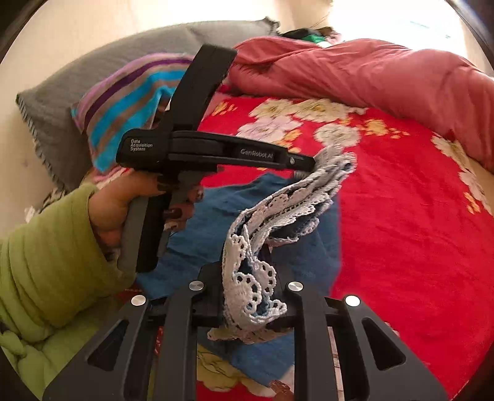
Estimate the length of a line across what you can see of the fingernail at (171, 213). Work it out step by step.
Real size ~ 1.7 cm
Edge pixels: (162, 214), (182, 212)
Apparent size = sqrt((182 - 162)**2 + (214 - 212)**2) = 20 px
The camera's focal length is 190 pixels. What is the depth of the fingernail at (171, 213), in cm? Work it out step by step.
Distance from the camera = focal length * real size / apparent size = 190 * 1.7 / 20 = 16.1 cm
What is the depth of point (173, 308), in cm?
6.4
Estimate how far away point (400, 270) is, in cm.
14.8
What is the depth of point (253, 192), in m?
0.272
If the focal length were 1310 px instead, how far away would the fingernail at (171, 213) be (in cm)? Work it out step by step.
Distance from the camera = focal length * real size / apparent size = 1310 * 1.7 / 20 = 111.3 cm
